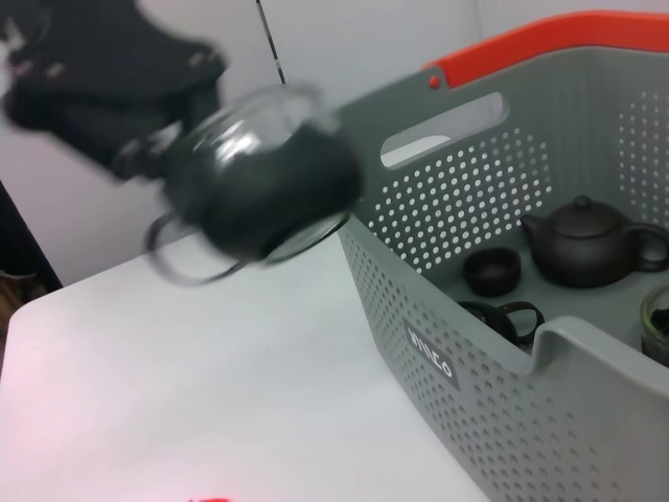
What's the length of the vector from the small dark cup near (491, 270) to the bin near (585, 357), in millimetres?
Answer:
Around 339 mm.
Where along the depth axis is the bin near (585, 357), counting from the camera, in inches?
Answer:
Around 7.8 in.
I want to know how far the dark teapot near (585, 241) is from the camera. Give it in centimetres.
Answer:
Around 49.1 cm.
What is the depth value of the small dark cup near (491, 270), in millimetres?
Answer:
Around 534 mm.
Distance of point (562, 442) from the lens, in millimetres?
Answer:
Around 253 mm.
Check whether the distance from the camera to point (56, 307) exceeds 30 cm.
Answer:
Yes.
